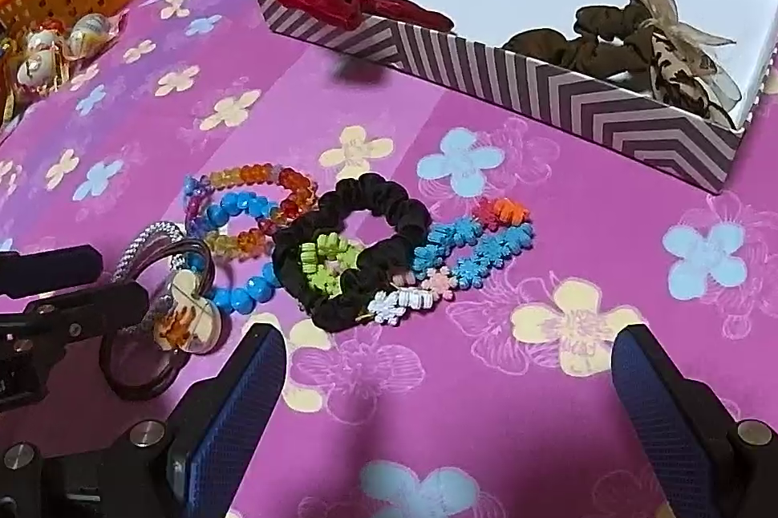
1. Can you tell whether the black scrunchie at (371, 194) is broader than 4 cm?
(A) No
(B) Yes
(B)
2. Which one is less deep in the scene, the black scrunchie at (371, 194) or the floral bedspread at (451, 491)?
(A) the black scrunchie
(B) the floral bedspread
(B)
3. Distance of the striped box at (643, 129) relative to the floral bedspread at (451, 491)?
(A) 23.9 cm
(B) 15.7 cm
(B)
